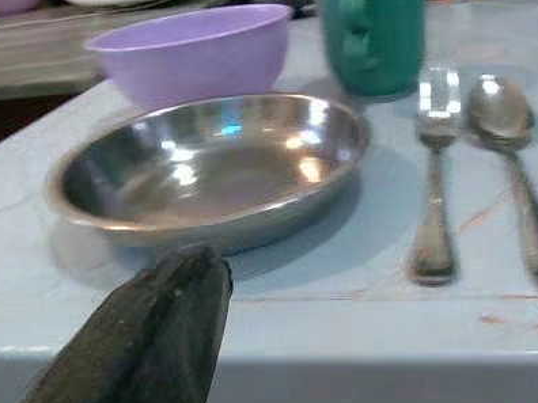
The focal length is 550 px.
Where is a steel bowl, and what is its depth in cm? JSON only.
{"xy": [232, 173], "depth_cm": 31.1}
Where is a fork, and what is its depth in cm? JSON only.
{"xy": [438, 125], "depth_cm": 33.9}
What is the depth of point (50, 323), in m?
0.220
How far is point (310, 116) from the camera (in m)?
0.326
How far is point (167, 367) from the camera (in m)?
0.073
